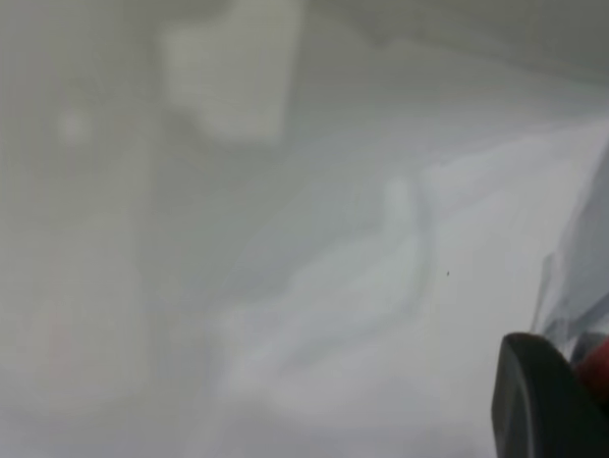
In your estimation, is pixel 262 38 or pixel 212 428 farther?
pixel 212 428

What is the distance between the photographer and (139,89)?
0.196 meters

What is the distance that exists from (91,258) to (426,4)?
143mm

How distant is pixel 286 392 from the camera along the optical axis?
0.255 m

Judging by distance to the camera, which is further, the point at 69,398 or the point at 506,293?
the point at 506,293

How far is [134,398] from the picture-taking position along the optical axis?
0.233m

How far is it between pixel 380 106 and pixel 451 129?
32mm

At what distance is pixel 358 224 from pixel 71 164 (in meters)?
0.104

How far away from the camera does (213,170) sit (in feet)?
0.698

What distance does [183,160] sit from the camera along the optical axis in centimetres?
20.8

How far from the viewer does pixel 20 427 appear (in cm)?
22.1

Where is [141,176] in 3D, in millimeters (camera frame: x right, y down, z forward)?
(-53, -17, 206)

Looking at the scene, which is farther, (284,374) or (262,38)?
(284,374)

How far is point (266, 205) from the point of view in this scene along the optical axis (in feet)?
0.734

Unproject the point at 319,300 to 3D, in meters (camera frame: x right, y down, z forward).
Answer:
(0.006, 0.028, 0.245)

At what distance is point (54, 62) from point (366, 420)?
18.8cm

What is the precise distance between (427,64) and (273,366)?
0.129 metres

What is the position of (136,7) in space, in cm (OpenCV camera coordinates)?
(-4.9, -6.5, 18.8)

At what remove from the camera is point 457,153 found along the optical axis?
245 millimetres

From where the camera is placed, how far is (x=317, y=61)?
0.695 feet

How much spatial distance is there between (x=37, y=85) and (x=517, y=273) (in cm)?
20.3
